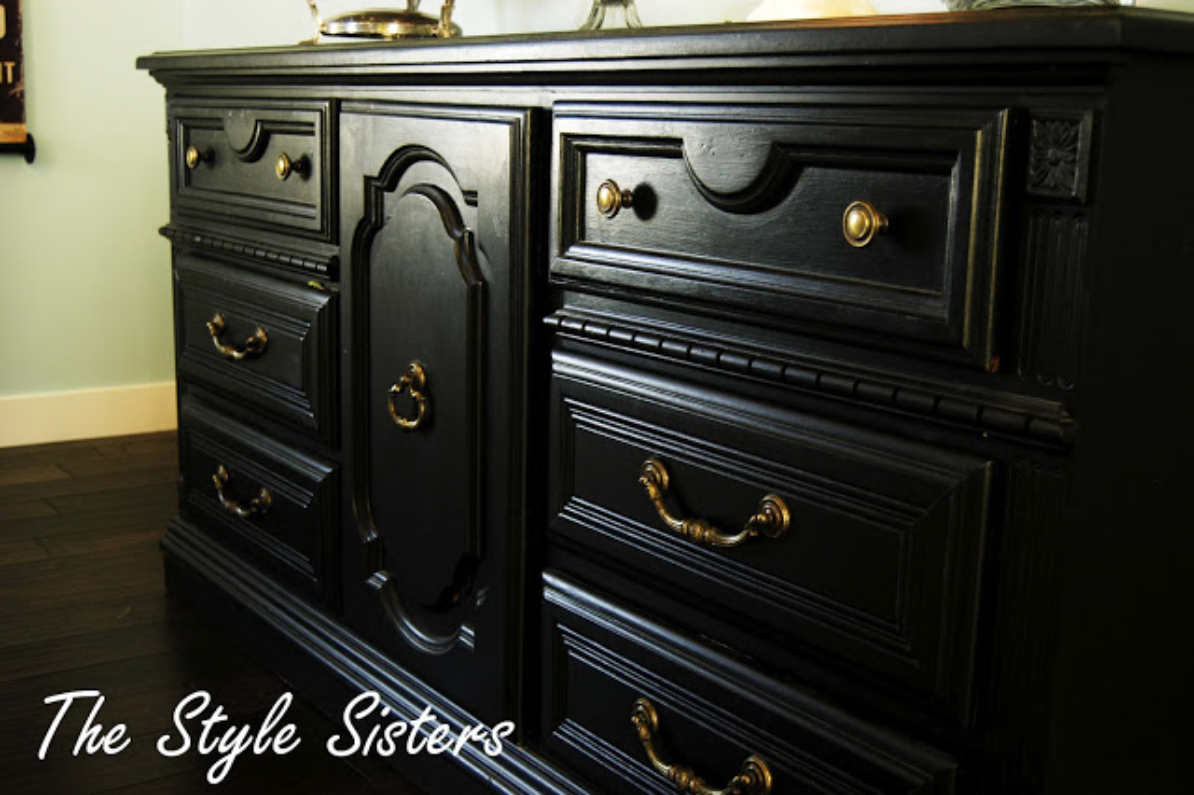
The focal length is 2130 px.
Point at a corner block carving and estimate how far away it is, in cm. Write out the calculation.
Position in the image: (1060, 153)
Edges: (1056, 196), (1064, 111)
Span in pixels = √((1064 − 1056)² + (196 − 111)²) = 85 px
Real span ≈ 5.9 cm
Depth = focal length × real span / span in pixels = 2130 × 5.9 / 85 = 147.8 cm
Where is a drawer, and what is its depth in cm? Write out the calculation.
Position in the image: (790, 217)
Edges: (558, 187), (995, 239)
Span in pixels = √((995 − 558)² + (239 − 187)²) = 440 px
Real span ≈ 33.7 cm
Depth = focal length × real span / span in pixels = 2130 × 33.7 / 440 = 163.1 cm
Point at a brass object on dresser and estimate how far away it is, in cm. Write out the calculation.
Position in the image: (702, 529)
Edges: (638, 482), (782, 534)
Span in pixels = √((782 − 638)² + (534 − 482)²) = 153 px
Real span ≈ 12.3 cm
Depth = focal length × real span / span in pixels = 2130 × 12.3 / 153 = 171.2 cm
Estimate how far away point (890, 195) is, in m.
1.559
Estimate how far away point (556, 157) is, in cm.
188.6
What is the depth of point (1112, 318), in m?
1.472
